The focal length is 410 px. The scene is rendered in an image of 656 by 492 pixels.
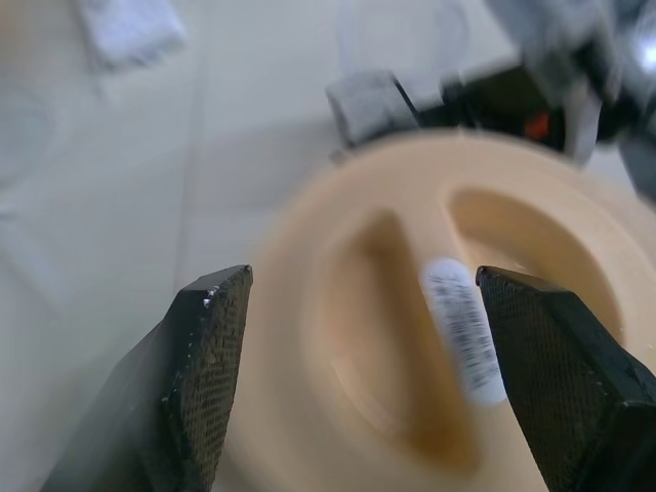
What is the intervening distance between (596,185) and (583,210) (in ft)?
0.038

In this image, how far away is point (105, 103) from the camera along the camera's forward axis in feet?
1.302

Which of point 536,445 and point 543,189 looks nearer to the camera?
point 536,445

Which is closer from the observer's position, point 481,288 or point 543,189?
point 481,288

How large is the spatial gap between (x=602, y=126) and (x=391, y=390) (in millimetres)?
156

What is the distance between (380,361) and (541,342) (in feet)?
0.167

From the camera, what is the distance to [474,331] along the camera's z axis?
0.101m

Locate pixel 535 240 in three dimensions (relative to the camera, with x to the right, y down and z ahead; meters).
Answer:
(0.066, -0.002, 0.129)

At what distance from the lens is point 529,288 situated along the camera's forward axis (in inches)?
3.10

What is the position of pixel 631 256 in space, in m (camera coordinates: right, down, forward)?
(0.085, 0.003, 0.112)

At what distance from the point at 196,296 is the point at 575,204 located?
0.113 metres

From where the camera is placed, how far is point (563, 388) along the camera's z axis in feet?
0.217

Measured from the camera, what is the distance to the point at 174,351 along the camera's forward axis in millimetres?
61

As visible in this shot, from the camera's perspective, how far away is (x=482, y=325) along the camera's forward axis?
0.105m

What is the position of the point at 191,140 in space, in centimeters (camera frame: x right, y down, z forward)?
(-12.6, -9.7, 37.2)

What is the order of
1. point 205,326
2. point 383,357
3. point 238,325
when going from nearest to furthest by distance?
point 205,326, point 238,325, point 383,357

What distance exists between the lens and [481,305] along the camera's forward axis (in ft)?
0.339

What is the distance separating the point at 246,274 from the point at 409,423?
0.188ft

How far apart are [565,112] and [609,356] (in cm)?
14.1

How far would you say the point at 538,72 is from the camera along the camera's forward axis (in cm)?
16.1

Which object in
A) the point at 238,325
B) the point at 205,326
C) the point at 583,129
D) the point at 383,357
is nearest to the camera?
the point at 205,326

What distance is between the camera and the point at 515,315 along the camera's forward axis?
0.273ft
